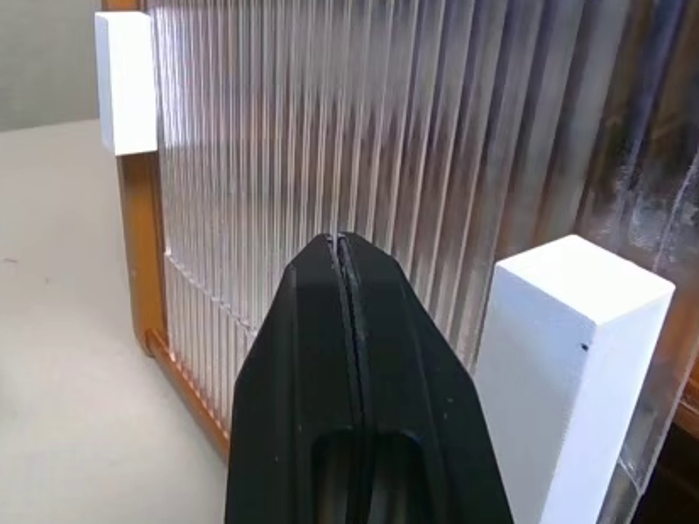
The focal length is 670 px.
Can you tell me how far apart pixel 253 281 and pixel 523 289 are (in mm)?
126

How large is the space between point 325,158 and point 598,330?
9.7cm

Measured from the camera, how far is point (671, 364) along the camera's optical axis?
0.124m

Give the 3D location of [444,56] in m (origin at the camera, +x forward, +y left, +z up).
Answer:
(0.135, -0.019, 0.042)

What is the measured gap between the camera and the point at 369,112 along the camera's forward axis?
157 millimetres

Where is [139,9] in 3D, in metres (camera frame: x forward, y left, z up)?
(0.242, 0.081, 0.097)

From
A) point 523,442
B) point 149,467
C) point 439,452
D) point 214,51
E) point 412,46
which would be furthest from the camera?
point 149,467

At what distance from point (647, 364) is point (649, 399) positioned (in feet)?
0.036

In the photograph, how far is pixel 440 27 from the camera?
13.3 centimetres

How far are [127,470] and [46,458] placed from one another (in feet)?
0.124

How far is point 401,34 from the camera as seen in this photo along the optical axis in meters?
0.143

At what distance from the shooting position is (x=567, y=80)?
11.7 centimetres

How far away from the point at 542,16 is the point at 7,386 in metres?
0.308

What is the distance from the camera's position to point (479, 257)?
0.455 ft

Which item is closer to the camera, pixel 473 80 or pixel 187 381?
pixel 473 80

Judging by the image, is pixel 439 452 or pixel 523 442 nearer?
pixel 439 452

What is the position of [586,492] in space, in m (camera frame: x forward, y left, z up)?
(0.120, -0.040, -0.039)

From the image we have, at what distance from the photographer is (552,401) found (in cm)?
10.4

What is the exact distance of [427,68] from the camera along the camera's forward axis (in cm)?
13.9

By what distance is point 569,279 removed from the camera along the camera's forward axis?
0.100 metres

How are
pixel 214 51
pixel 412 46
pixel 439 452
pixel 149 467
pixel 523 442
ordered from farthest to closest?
pixel 149 467, pixel 214 51, pixel 412 46, pixel 523 442, pixel 439 452

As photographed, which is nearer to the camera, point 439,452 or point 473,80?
point 439,452
